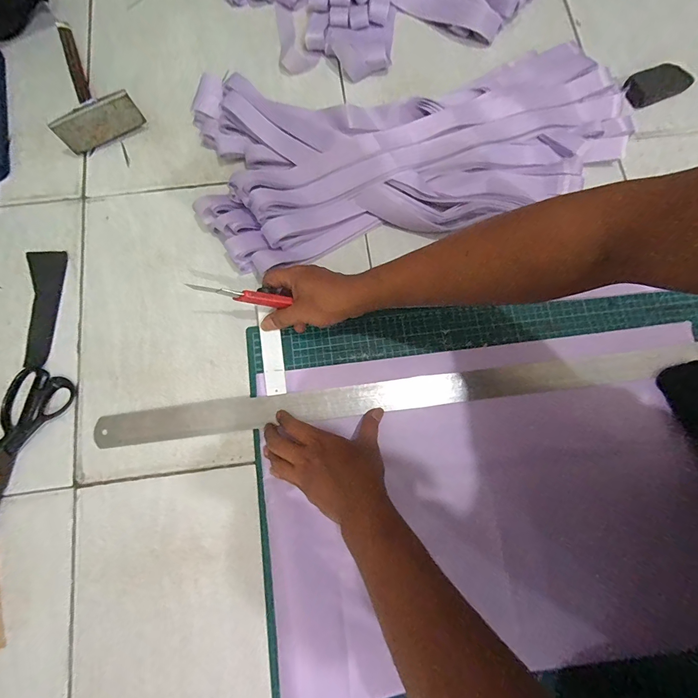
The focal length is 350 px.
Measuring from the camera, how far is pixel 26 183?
511 mm

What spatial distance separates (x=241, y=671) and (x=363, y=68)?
810 millimetres

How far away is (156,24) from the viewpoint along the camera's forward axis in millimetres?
579

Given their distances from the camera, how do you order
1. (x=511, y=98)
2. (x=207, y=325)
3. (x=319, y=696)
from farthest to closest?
(x=511, y=98) → (x=207, y=325) → (x=319, y=696)

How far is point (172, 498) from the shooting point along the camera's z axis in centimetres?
42.1

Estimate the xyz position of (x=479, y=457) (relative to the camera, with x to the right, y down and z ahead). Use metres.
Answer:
(0.161, 0.134, 0.433)

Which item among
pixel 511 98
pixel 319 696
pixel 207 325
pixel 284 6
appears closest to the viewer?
pixel 319 696

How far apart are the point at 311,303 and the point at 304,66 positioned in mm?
422

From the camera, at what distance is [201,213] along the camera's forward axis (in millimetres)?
480

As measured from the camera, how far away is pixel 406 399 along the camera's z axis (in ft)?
1.450

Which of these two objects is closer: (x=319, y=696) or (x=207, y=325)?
(x=319, y=696)

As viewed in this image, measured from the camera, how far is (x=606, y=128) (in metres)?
0.507

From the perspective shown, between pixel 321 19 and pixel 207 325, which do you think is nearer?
pixel 207 325

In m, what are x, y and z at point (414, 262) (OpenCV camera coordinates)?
(0.063, -0.083, 0.335)

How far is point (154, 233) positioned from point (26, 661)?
0.526m

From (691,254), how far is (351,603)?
0.432 metres

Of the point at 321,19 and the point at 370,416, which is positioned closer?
the point at 370,416

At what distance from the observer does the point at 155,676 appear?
376 millimetres

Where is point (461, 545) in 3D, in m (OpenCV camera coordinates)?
(0.130, 0.227, 0.405)

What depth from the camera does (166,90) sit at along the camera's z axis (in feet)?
1.809

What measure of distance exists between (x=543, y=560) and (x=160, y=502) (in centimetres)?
45.5

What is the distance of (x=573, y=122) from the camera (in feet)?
1.699

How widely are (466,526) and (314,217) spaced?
43.4 cm
